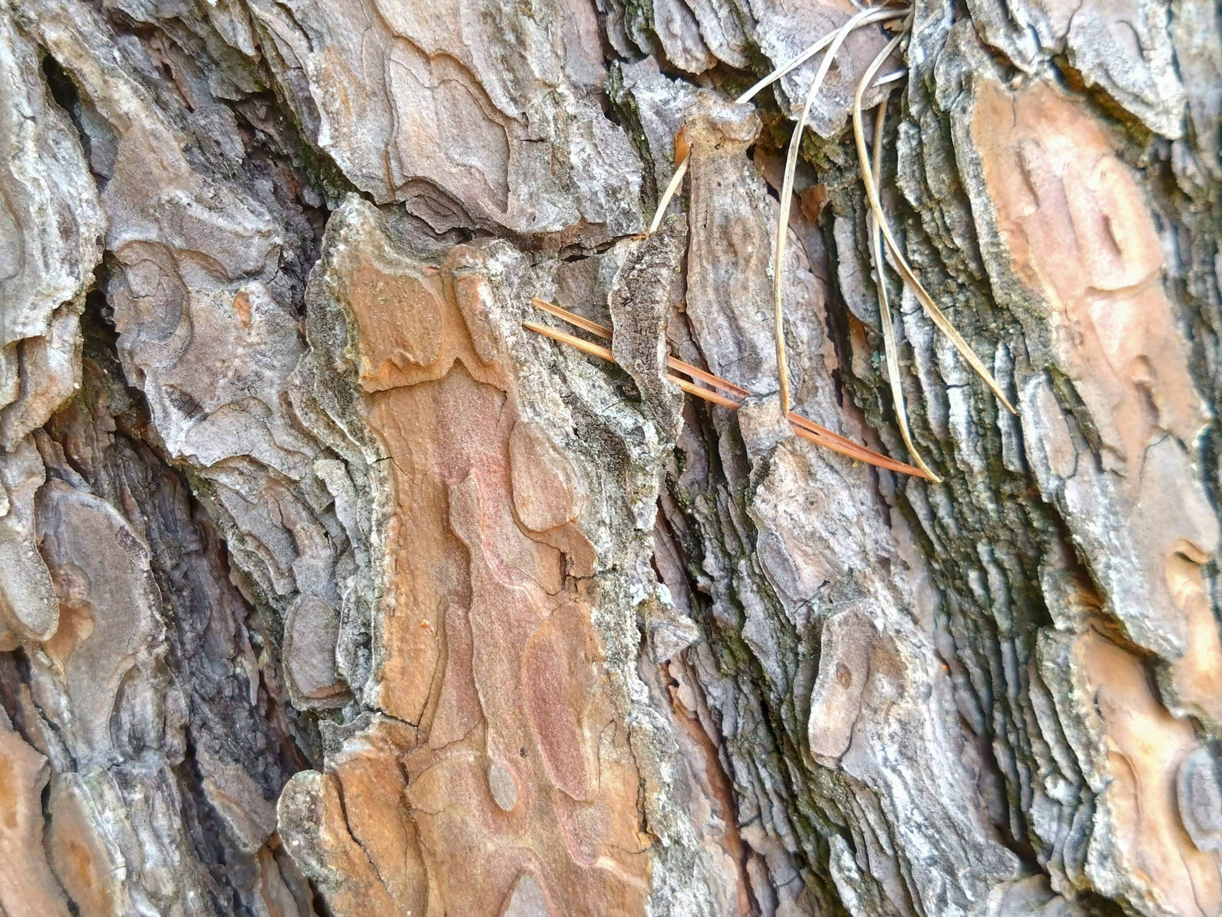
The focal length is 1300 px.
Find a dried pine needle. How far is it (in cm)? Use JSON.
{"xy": [791, 169], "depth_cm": 15.9}
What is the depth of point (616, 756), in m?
0.151
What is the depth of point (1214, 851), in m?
0.163
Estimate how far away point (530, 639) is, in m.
0.151
